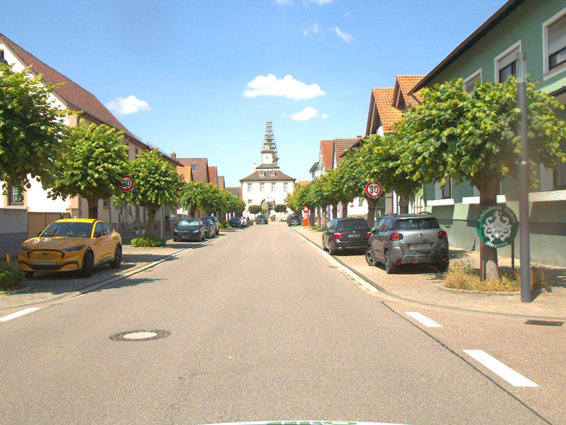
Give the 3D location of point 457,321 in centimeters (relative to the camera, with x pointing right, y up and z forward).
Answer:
(267, -159, 875)

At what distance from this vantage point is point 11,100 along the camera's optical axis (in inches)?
490

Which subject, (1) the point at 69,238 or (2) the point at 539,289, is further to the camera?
(1) the point at 69,238

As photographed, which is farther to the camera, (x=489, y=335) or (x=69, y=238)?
(x=69, y=238)

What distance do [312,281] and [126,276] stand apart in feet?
19.2

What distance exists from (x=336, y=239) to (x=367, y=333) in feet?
50.8

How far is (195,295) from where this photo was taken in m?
11.6

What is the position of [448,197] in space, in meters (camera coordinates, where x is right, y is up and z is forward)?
(7.81, 0.65, 27.05)

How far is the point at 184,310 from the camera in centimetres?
964

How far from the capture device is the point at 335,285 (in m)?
13.9

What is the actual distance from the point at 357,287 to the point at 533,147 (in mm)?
4859

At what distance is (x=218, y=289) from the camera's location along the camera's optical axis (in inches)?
492

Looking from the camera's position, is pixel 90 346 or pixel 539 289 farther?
pixel 539 289

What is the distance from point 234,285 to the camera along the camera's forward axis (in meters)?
13.3

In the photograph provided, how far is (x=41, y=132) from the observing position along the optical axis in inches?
501

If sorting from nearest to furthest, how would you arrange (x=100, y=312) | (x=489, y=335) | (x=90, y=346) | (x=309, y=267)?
1. (x=90, y=346)
2. (x=489, y=335)
3. (x=100, y=312)
4. (x=309, y=267)

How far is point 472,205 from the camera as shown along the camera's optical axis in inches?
889

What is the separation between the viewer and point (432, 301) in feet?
36.5

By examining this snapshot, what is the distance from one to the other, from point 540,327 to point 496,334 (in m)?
1.02

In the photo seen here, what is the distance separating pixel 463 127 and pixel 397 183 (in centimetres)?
796

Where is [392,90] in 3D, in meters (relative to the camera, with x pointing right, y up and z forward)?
(7.79, 8.33, 40.82)

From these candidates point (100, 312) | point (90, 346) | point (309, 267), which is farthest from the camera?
point (309, 267)

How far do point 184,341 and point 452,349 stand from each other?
3.22 metres
